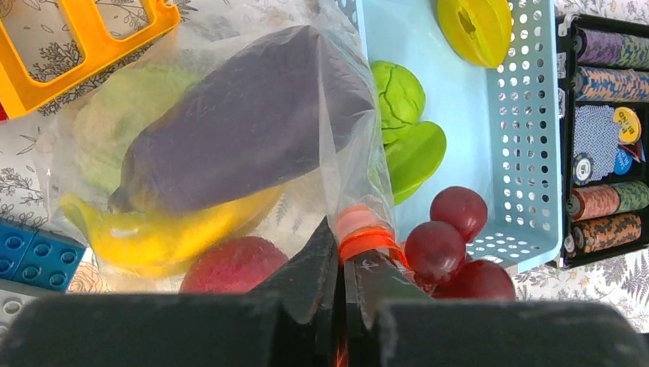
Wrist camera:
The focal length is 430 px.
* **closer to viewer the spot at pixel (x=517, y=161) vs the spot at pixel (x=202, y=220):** spot at pixel (x=202, y=220)
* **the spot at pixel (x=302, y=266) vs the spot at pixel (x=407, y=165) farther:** spot at pixel (x=407, y=165)
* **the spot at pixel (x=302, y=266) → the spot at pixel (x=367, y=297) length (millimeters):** 23
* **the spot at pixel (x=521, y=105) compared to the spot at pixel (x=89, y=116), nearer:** spot at pixel (x=89, y=116)
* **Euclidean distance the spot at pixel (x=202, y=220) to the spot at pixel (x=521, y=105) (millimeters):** 339
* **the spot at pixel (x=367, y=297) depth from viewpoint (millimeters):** 80
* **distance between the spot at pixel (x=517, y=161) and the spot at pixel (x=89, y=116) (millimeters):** 393
